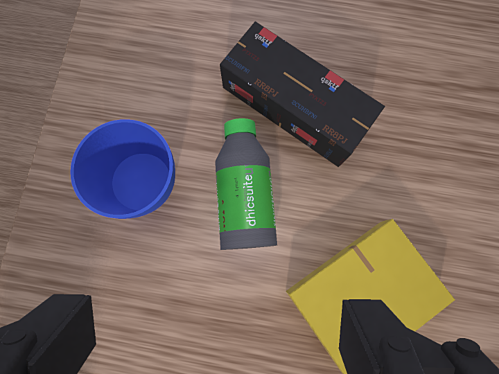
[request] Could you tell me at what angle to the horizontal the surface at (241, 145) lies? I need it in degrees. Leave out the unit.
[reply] 29
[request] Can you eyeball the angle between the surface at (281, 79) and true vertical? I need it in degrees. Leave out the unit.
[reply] 90
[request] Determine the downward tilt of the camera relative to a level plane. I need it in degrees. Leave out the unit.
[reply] 79
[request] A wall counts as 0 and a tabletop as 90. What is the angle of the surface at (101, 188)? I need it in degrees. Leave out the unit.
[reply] 15
